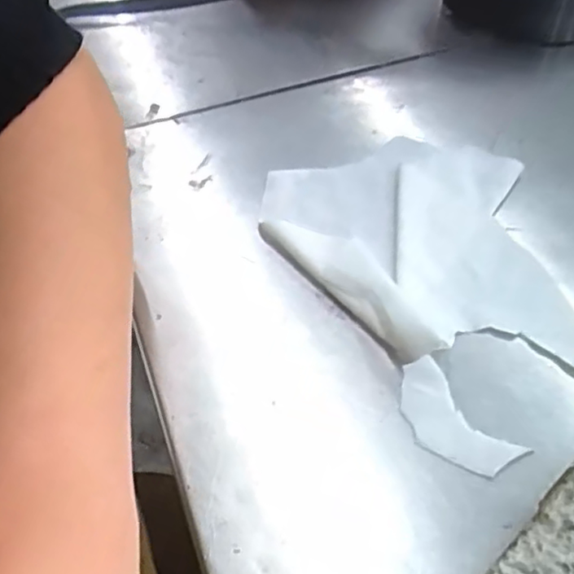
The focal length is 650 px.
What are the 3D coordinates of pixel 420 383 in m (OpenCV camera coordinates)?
(0.056, 0.041, 0.274)

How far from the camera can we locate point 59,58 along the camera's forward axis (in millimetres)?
255

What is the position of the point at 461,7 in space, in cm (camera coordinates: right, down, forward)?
(12.1, -19.5, 46.3)

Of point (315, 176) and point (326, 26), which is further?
point (326, 26)

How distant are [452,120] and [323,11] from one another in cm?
13.5

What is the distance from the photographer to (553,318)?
0.968 feet

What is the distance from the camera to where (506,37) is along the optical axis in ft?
1.48

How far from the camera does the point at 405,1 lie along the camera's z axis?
1.586 feet

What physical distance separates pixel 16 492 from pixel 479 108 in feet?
1.25

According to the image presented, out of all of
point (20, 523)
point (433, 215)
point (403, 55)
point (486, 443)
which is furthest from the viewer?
point (403, 55)

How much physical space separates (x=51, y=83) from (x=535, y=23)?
33.6 centimetres

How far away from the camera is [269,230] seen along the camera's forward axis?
332 mm

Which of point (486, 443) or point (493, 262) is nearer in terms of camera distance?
point (486, 443)

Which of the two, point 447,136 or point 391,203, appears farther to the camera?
point 447,136

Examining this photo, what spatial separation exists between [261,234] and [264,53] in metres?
0.18

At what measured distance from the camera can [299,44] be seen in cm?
46.8

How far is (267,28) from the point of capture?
18.74 inches

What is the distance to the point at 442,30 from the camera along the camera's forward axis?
0.47 m

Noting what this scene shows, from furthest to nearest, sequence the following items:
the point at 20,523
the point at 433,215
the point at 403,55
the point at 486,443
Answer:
the point at 403,55
the point at 433,215
the point at 486,443
the point at 20,523

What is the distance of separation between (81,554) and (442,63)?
1.268 ft

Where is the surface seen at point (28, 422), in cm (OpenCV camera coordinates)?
(-7.3, 3.8, 17.9)

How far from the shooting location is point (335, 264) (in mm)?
312

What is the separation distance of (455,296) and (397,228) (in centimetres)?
4.7
